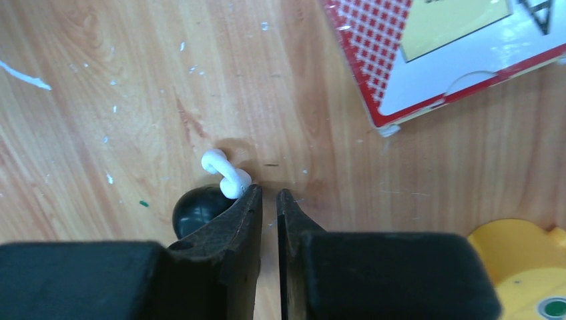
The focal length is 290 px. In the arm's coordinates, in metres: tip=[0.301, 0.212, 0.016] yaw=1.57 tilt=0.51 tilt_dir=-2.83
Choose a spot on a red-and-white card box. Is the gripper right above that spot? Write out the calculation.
Red-and-white card box: pixel (454, 46)
Going straight down, the gripper lands at: (269, 190)
Error right in the picture ≈ 0.067 m
Error up in the picture ≈ 0.071 m
Picture right, in the arm's axes = (cos(yaw), sin(yaw)) = (cos(1.57), sin(1.57)) = (0.001, 1.000)
Picture up, in the arm's axes = (-sin(yaw), cos(yaw)) = (-1.000, 0.001)
Move = error right × picture right + error up × picture up = 0.067 × (0.001, 1.000) + 0.071 × (-1.000, 0.001) = (-0.071, 0.067) m
Goal = tip + move = (0.301, 0.212) + (-0.071, 0.067) = (0.230, 0.279) m
Distance to move = √((-0.071)² + 0.067²) = 0.098 m
Lined up (within 0.02 m)? 0.098 ≥ 0.02, so no
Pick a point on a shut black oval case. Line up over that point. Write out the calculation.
Shut black oval case: pixel (196, 211)
Going straight down, the gripper lands at: (269, 190)
Error right in the picture ≈ -0.033 m
Error up in the picture ≈ -0.004 m
Picture right, in the arm's axes = (cos(yaw), sin(yaw)) = (cos(1.57), sin(1.57)) = (0.001, 1.000)
Picture up, in the arm's axes = (-sin(yaw), cos(yaw)) = (-1.000, 0.001)
Move = error right × picture right + error up × picture up = -0.033 × (0.001, 1.000) + (-0.004) × (-1.000, 0.001) = (0.004, -0.033) m
Goal = tip + move = (0.301, 0.212) + (0.004, -0.033) = (0.305, 0.179) m
Distance to move = √(0.004² + (-0.033)²) = 0.033 m
Lined up already (within 0.02 m)? 0.033 ≥ 0.02, so no
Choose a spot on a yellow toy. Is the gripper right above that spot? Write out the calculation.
Yellow toy: pixel (527, 273)
Going straight down, the gripper lands at: (269, 190)
Error right in the picture ≈ 0.105 m
Error up in the picture ≈ -0.008 m
Picture right, in the arm's axes = (cos(yaw), sin(yaw)) = (cos(1.57), sin(1.57)) = (0.001, 1.000)
Picture up, in the arm's axes = (-sin(yaw), cos(yaw)) = (-1.000, 0.001)
Move = error right × picture right + error up × picture up = 0.105 × (0.001, 1.000) + (-0.008) × (-1.000, 0.001) = (0.008, 0.105) m
Goal = tip + move = (0.301, 0.212) + (0.008, 0.105) = (0.309, 0.317) m
Distance to move = √(0.008² + 0.105²) = 0.105 m
Lined up (within 0.02 m)? 0.105 ≥ 0.02, so no
